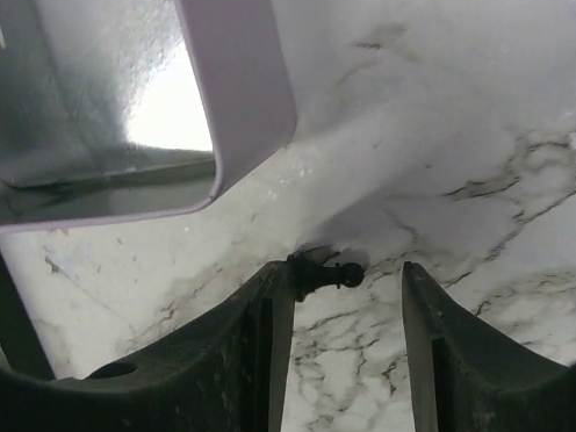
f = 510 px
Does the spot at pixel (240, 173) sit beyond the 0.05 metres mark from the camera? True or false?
true
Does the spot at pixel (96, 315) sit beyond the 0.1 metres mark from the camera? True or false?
true
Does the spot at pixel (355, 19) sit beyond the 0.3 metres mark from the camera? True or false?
false
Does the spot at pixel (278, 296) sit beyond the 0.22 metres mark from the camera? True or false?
false
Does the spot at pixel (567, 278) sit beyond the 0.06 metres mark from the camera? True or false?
true
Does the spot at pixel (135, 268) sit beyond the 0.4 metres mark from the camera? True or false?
false
